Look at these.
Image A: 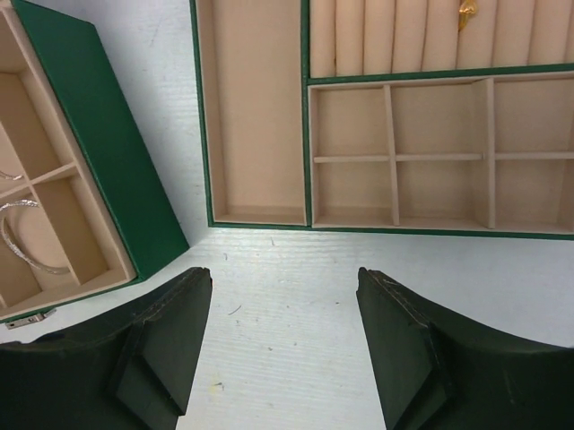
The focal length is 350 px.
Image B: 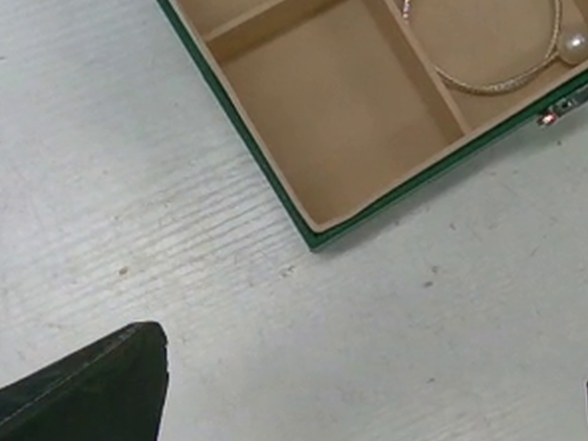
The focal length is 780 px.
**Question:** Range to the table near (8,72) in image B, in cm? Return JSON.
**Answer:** {"answer_cm": 33.5}

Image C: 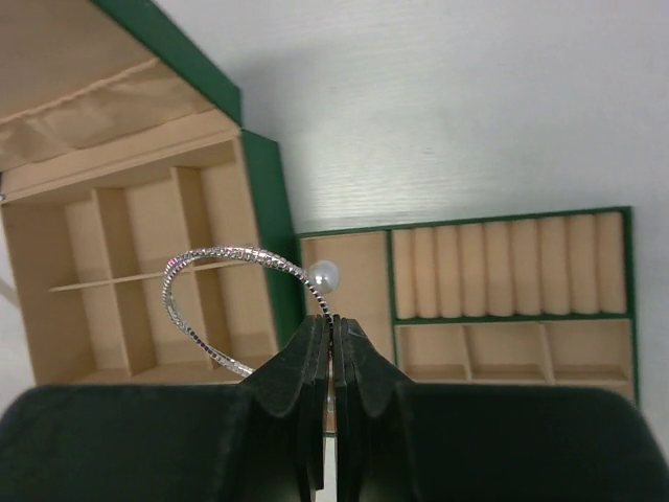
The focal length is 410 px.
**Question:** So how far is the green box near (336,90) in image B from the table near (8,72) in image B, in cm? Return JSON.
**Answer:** {"answer_cm": 13.2}

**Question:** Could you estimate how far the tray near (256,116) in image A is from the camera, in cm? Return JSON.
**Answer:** {"answer_cm": 22.6}

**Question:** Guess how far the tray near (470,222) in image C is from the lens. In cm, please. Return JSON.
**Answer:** {"answer_cm": 26.5}

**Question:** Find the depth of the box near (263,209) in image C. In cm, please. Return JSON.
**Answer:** {"answer_cm": 27.7}

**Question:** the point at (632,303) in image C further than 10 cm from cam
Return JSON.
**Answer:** {"answer": true}

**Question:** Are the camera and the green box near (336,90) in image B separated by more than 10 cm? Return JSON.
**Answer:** {"answer": true}

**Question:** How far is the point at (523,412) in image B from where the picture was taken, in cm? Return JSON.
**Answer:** {"answer_cm": 31.8}

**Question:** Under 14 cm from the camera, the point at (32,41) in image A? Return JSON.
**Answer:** {"answer": false}

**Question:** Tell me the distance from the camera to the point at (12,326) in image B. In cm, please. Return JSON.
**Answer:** {"answer_cm": 32.8}

